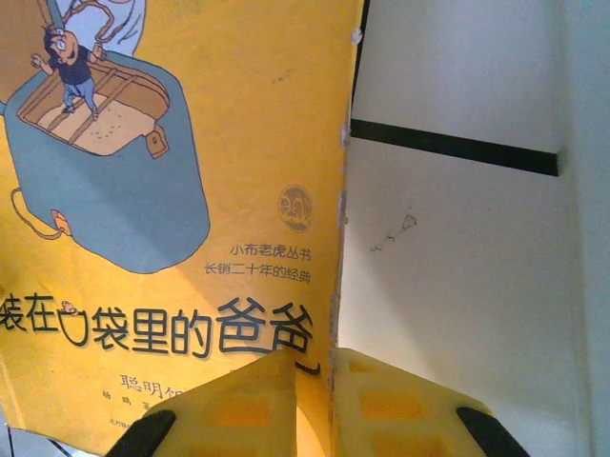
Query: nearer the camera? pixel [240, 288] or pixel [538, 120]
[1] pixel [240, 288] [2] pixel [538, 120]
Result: 2
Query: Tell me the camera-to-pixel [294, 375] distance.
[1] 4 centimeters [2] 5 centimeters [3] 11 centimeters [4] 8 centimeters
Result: 4
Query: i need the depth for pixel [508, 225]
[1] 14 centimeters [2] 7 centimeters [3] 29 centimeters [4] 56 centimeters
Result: 2
